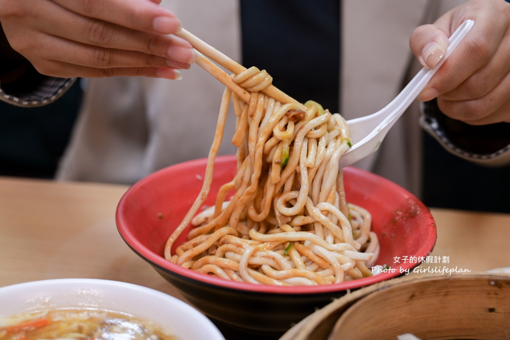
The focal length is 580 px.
### What's the distance from my viewpoint to the pair of chopsticks? Give it in mm. Just the number.
319

### Distance of the spot at pixel [321, 174] from the lens? Give it in mm. Just the number.
340

### What distance separates the spot at pixel [165, 185] from the red bowl interior located at [184, 186]? Give it in mm. Just the number.
15

